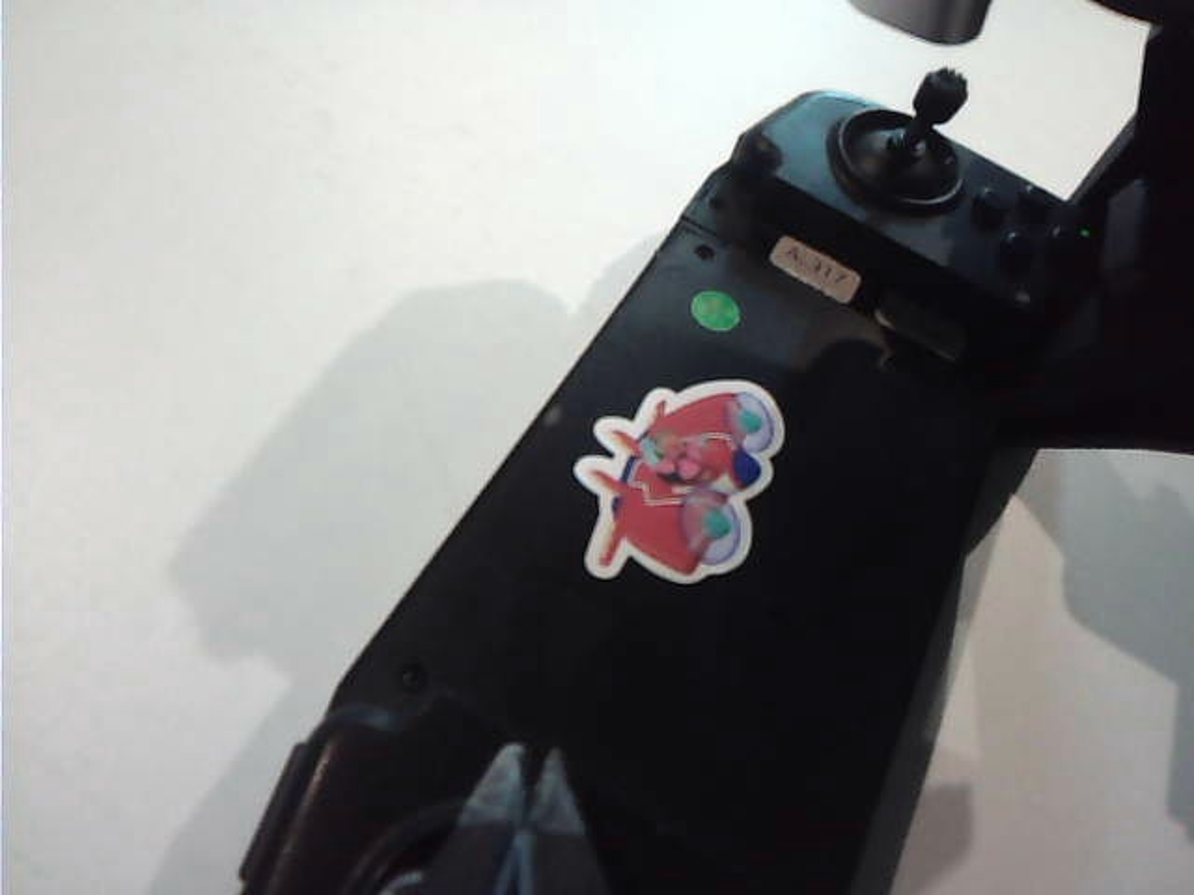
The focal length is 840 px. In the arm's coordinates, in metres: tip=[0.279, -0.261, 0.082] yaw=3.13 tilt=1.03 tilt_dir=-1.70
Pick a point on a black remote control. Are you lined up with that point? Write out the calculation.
Black remote control: at (694, 592)
Where the gripper would land, going straight down: (483, 835)
Gap right in the image: about 0.030 m
Gap up in the image: about 0.036 m
Image right, in the arm's axes = (cos(yaw), sin(yaw)) = (cos(3.13), sin(3.13)) = (-1.000, 0.012)
Image up, in the arm's axes = (-sin(yaw), cos(yaw)) = (-0.012, -1.000)
Move = gap right * image right + gap up * image up = 0.030 * (-1.000, 0.012) + 0.036 * (-0.012, -1.000) = (-0.030, -0.036) m
Goal = tip + move = (0.279, -0.261) + (-0.030, -0.036) = (0.249, -0.297) m
Length of the move = sqrt((-0.030)^2 + (-0.036)^2) = 0.047 m
Lined up (within 0.02 m)? 0.047 >= 0.02, so no
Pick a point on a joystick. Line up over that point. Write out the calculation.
Joystick: at (888, 153)
Where the gripper would land, going straight down: (483, 835)
Gap right in the image: about 0.071 m
Gap up in the image: about 0.137 m
Image right, in the arm's axes = (cos(yaw), sin(yaw)) = (cos(3.13), sin(3.13)) = (-1.000, 0.012)
Image up, in the arm's axes = (-sin(yaw), cos(yaw)) = (-0.012, -1.000)
Move = gap right * image right + gap up * image up = 0.071 * (-1.000, 0.012) + 0.137 * (-0.012, -1.000) = (-0.073, -0.136) m
Goal = tip + move = (0.279, -0.261) + (-0.073, -0.136) = (0.206, -0.397) m
Length of the move = sqrt((-0.073)^2 + (-0.136)^2) = 0.154 m
Already lined up (within 0.02 m)? 0.154 >= 0.02, so no
